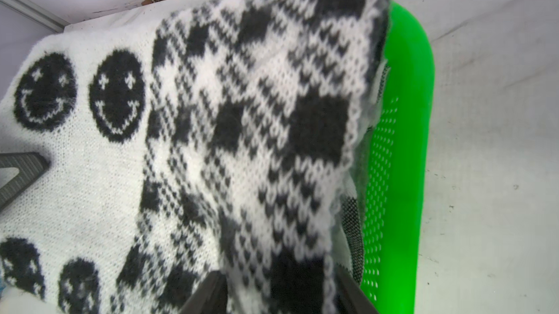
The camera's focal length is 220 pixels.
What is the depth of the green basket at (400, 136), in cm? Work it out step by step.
True size ≈ 3.6 cm
Opposite edges: (368, 171), (423, 176)
Apparent size = √((423 - 368)² + (176 - 171)²) = 55 px
Depth = focal length · true size / apparent size = 220 · 3.6 / 55 = 14.4 cm
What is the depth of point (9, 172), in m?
0.182
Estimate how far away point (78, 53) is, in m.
0.184
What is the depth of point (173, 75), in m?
0.128
